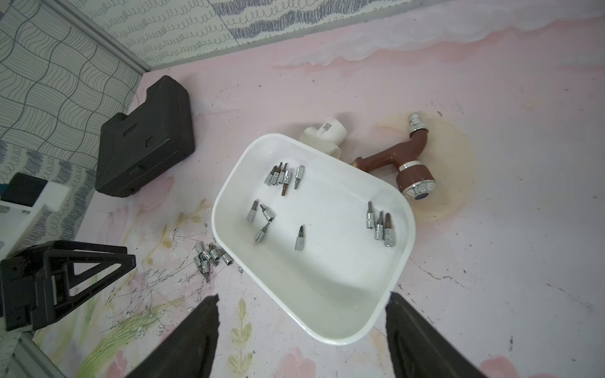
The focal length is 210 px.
the white pipe fitting at (324, 134) side-to-side offset from the gripper axis: 0.032 m right
the white pipe fitting at (324, 134) ahead of fingertips along the gripper's axis: 0.241 m
the brown tap at (392, 157) sideways correction: 0.117 m right
